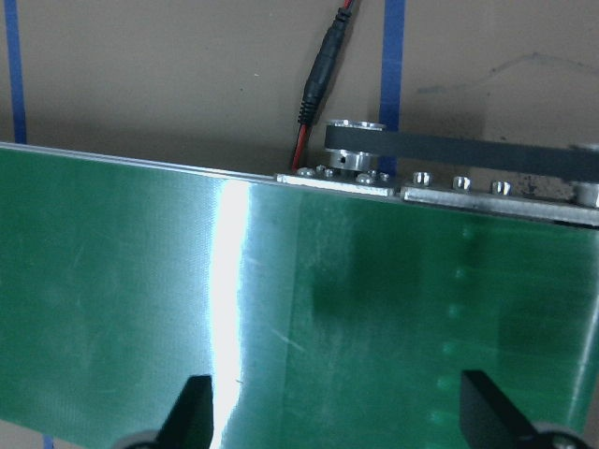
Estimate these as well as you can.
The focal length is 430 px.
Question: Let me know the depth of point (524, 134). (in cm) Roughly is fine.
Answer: roughly 21cm

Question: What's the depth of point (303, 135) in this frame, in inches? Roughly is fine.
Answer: roughly 9in

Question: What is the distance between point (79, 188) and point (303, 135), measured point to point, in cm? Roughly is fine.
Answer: roughly 11cm

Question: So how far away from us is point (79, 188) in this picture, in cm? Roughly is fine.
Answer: roughly 20cm

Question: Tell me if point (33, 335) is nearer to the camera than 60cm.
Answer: yes

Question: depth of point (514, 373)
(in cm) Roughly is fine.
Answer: roughly 16cm

